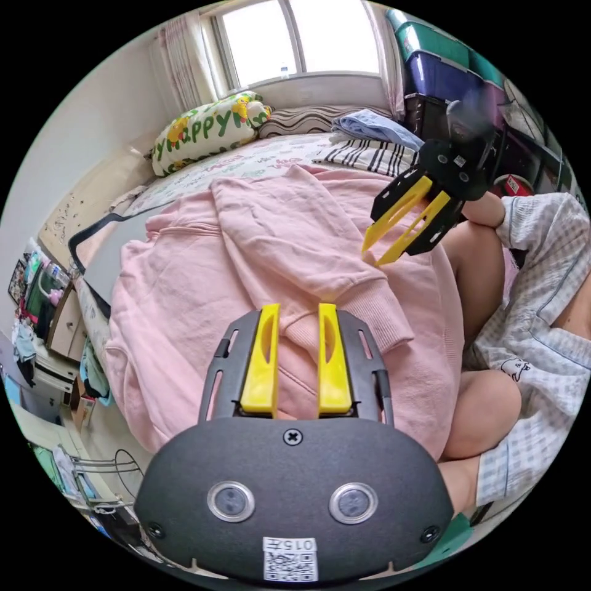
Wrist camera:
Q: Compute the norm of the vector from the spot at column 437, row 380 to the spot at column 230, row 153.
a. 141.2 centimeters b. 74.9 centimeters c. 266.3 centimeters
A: a
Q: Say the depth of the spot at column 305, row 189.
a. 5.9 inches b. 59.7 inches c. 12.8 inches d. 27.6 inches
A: c
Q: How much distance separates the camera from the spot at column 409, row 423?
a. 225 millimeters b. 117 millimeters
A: b
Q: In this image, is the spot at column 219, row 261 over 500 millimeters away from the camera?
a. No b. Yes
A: a
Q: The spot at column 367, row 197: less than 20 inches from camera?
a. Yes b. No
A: a
